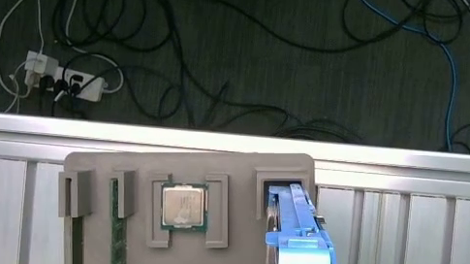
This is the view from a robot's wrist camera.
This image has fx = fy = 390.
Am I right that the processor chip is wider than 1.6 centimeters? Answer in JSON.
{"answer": true}

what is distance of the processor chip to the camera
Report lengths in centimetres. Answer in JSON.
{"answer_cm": 30.2}

